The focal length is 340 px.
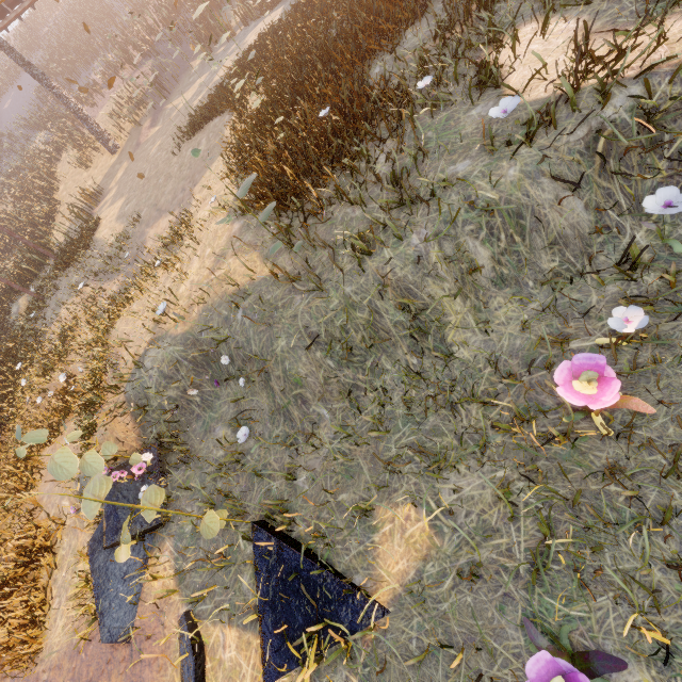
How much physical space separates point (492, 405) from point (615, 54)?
3345 millimetres

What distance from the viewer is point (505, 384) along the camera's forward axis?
130 inches

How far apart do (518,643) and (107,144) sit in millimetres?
28173

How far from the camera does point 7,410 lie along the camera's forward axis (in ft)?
35.7

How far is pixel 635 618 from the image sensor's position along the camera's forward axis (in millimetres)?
2131

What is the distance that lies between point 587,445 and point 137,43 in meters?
33.9

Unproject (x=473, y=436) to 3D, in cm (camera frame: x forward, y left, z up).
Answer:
(324, -126, -91)

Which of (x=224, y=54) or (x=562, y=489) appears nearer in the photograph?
(x=562, y=489)

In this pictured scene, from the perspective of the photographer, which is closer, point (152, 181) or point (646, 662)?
point (646, 662)

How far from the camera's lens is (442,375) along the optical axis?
147 inches

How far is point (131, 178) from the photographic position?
1612 centimetres

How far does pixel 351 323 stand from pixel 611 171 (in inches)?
108

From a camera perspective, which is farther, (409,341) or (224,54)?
(224,54)

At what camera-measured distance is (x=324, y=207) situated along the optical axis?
15.4 ft

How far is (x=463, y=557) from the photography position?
9.32ft

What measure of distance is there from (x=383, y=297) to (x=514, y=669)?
9.77 ft

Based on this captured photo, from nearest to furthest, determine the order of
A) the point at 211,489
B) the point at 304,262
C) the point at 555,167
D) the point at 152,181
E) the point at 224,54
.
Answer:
1. the point at 555,167
2. the point at 304,262
3. the point at 211,489
4. the point at 152,181
5. the point at 224,54

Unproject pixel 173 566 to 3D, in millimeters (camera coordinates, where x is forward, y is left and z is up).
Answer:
(4570, 2249, -3021)

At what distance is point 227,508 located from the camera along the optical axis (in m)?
4.16

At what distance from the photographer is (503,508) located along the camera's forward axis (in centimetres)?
284

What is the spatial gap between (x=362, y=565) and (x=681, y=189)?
446 cm

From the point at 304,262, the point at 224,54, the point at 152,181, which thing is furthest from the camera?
the point at 224,54

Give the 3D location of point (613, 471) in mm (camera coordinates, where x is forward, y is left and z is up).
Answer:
(2455, -1960, -940)
